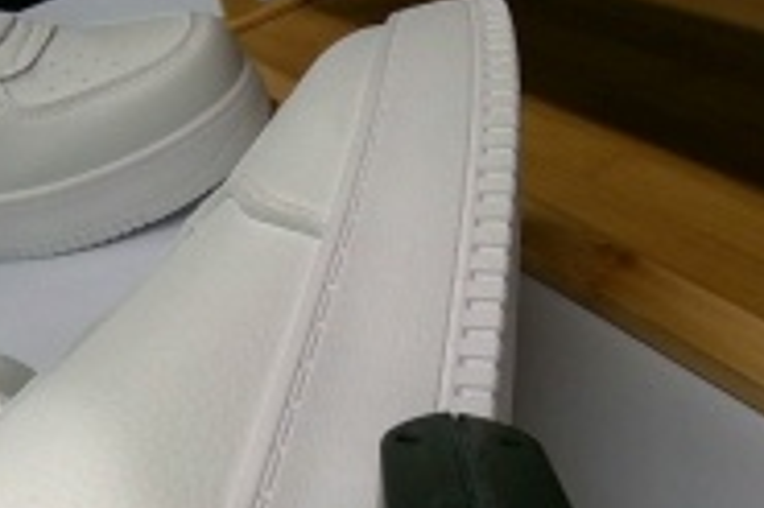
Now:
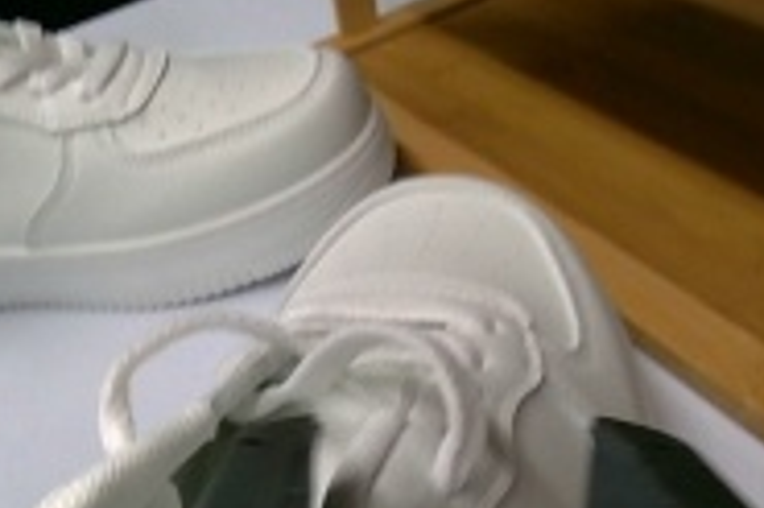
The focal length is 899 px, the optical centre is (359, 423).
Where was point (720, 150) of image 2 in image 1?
[558, 87]
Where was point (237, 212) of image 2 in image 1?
[125, 157]
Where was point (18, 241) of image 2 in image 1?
out of view
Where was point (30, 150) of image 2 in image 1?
out of view
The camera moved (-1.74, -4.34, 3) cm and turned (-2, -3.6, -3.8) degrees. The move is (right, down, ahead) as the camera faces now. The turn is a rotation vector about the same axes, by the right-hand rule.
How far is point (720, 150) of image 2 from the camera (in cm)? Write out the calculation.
Same point in image 1: (558, 87)
Lens distortion: small
Without the rotation = (558, 87) rotated by (2, 3.6, 3.8) degrees = (645, 61)
Parallax in y = 61 − 150 = -89 px
Pixels from centre = 61 − 423 = -362 px
Depth = (focal length × move down − pixels from centre × move ahead) / parallax = (899 × (-4.34) − (-362) × 3) / (-89) = (-3901.66 − (-1086)) / (-89) = -2815.66 / (-89) = 31.6 cm
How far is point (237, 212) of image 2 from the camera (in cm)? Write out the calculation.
Same point in image 1: (125, 157)
Lens distortion: small
Without the rotation = (125, 157) rotated by (2, 3.6, 3.8) degrees = (201, 113)
Parallax in y = 113 − 212 = -99 px
Pixels from centre = 113 − 423 = -310 px
Depth = (focal length × move down − pixels from centre × move ahead) / parallax = (899 × (-4.34) − (-310) × 3) / (-99) = (-3901.66 − (-930)) / (-99) = -2971.66 / (-99) = 30.0 cm
